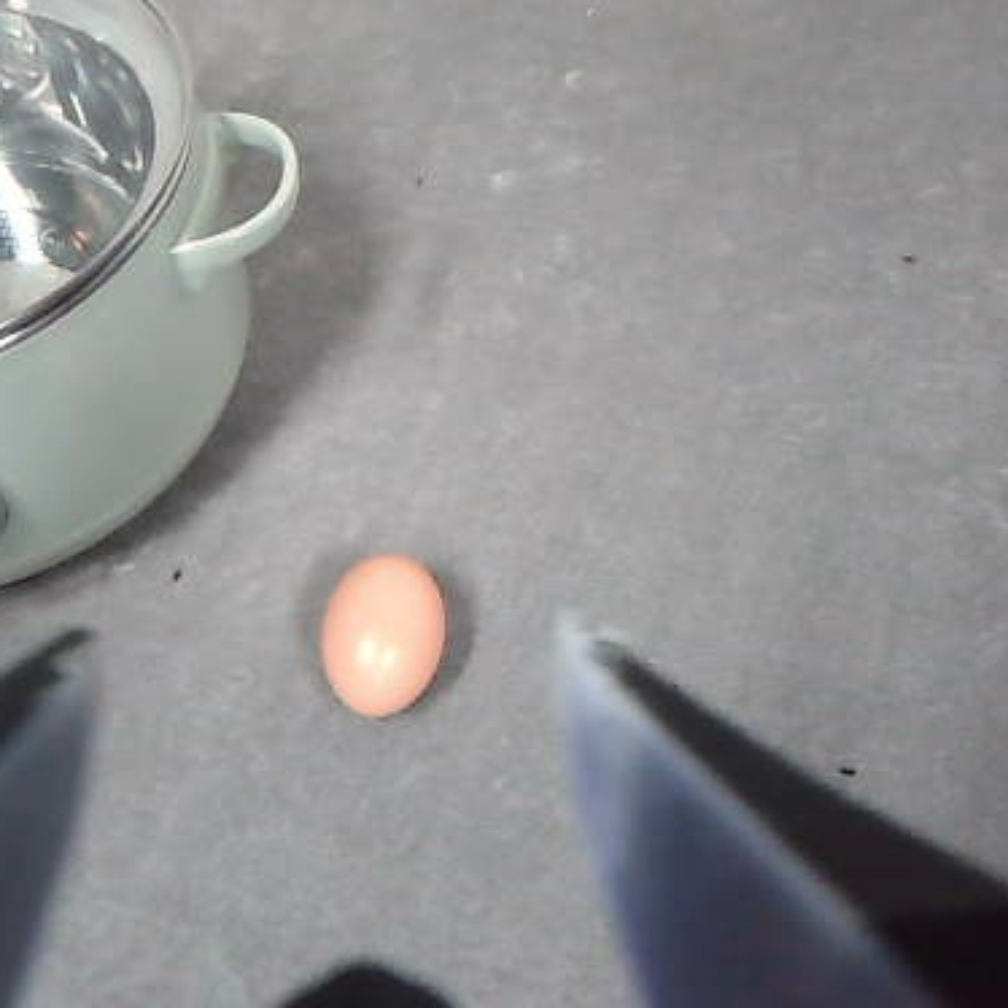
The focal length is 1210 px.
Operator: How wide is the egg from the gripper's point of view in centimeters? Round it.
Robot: 4
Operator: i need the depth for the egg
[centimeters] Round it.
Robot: 41
